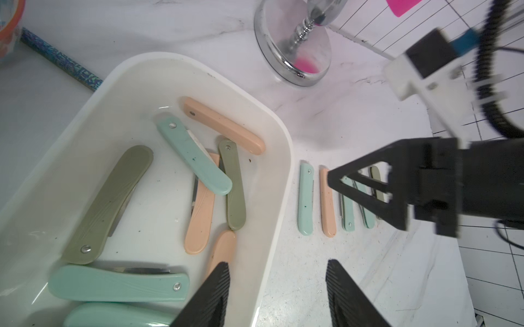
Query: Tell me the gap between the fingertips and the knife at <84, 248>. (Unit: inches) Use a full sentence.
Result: The distance from the fingertips to the knife at <84, 248> is 5.9 inches.
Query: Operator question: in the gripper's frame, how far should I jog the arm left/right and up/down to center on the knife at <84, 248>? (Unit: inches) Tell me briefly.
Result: Move 5.6 inches to the left and 1.2 inches down.
